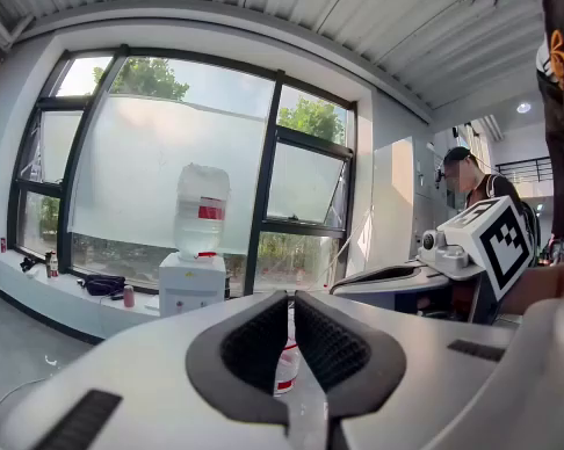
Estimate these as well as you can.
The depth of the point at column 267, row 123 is 1.40 metres.
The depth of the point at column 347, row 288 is 0.16 metres.
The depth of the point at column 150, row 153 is 1.19 metres.
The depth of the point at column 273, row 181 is 1.51 metres.
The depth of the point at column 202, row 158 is 1.33 metres.
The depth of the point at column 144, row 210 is 1.22 metres.
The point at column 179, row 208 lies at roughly 0.77 metres from the camera.
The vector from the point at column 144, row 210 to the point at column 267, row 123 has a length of 1.28 metres.
